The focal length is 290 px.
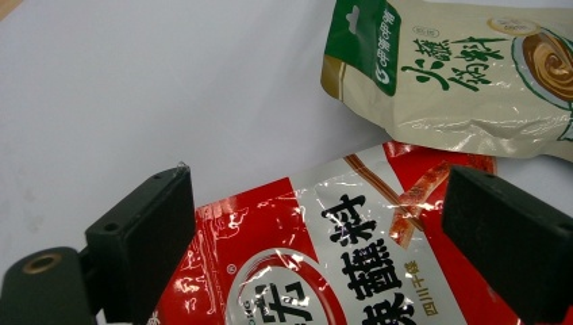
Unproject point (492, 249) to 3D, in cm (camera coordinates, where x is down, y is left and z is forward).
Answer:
(2.3, -5.5, 7.7)

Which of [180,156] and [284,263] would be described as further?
[180,156]

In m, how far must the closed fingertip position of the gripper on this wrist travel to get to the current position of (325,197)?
0.060

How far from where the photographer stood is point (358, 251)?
161mm

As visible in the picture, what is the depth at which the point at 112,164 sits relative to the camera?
0.206 m

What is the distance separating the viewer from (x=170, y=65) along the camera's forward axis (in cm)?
22.5

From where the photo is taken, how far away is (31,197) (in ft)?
0.679

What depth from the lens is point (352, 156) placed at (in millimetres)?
174

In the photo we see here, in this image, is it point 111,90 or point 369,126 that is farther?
point 111,90

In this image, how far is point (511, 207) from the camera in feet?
0.230

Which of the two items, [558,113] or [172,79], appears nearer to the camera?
[558,113]

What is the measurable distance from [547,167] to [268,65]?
0.185 metres

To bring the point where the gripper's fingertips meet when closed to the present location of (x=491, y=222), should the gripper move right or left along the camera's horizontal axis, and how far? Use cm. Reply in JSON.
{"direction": "right", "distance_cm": 4.4}

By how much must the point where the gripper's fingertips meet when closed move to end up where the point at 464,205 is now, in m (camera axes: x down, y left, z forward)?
(0.005, -0.043, -0.027)

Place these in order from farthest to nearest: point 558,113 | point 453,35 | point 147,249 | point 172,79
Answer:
point 172,79, point 453,35, point 558,113, point 147,249

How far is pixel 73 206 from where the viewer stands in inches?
7.89

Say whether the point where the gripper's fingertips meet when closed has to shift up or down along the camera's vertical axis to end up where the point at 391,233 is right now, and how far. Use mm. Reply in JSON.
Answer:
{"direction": "down", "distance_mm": 30}

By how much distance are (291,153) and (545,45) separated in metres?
0.161

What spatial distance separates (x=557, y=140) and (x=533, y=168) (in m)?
0.023

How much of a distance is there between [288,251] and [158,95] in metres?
0.149

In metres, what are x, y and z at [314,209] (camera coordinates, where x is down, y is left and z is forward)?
(0.027, -0.016, 0.171)

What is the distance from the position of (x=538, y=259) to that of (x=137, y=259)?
8.9 cm

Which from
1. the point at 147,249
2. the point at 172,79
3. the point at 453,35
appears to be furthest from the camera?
the point at 172,79

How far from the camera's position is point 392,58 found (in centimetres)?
17.9

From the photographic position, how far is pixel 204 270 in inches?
6.55

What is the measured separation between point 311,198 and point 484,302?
0.317 ft

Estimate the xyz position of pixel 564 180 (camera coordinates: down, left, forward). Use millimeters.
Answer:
(10, -156, 164)
